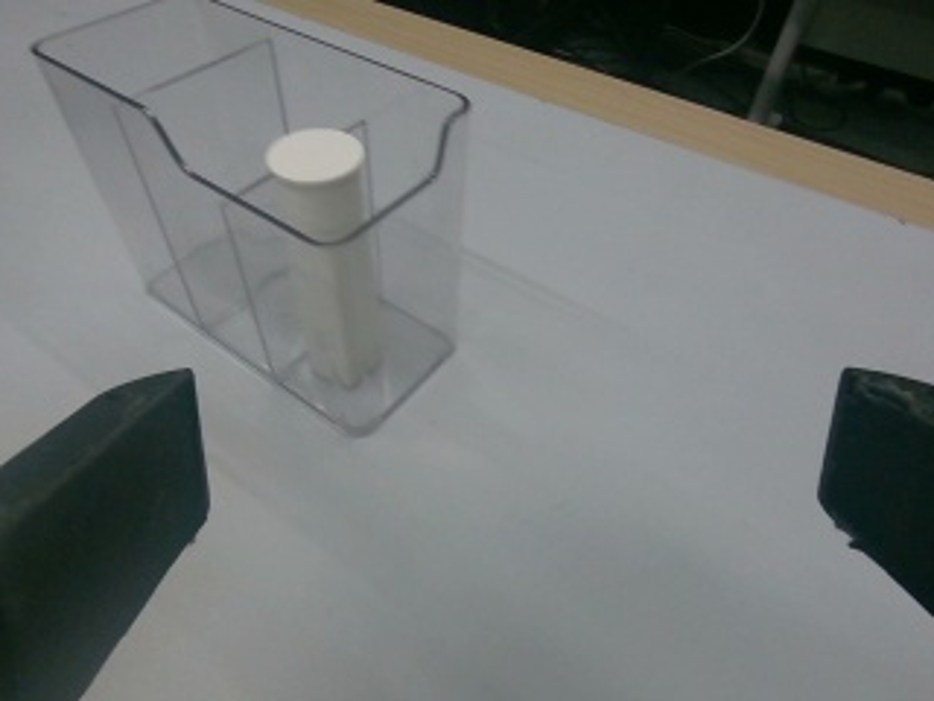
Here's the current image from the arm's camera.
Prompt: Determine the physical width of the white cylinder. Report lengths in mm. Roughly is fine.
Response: about 21 millimetres

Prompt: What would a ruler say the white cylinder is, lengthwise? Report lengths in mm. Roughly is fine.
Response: about 76 millimetres

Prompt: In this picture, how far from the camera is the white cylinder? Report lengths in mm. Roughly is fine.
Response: about 172 millimetres

